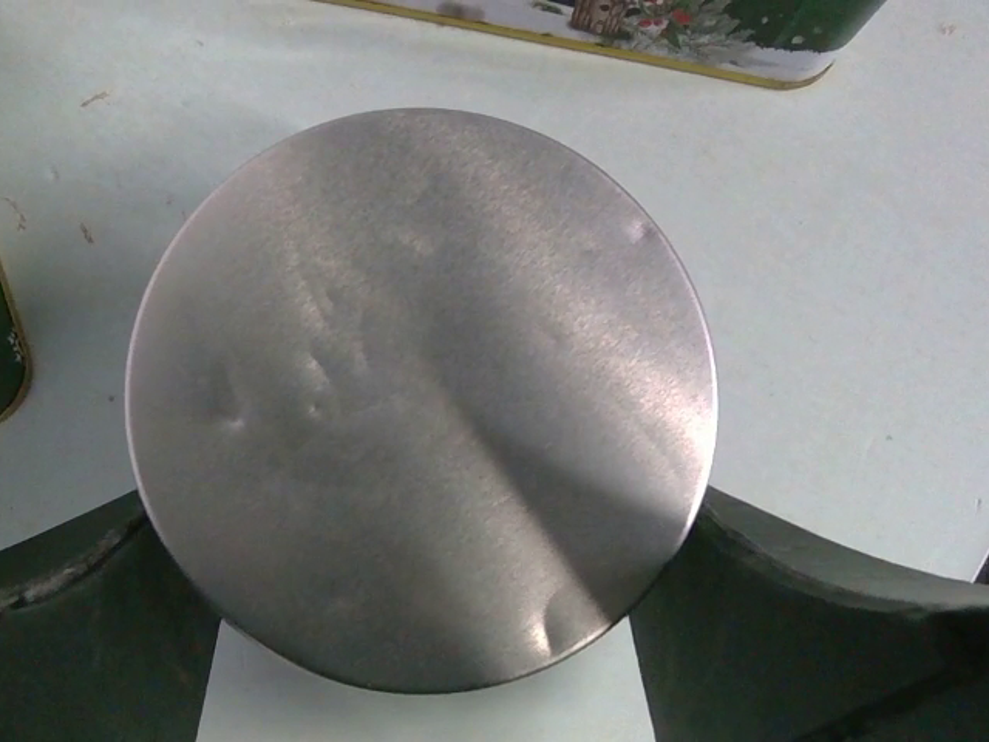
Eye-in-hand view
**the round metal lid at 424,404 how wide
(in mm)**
79 mm

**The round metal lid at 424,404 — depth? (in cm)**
8.8 cm

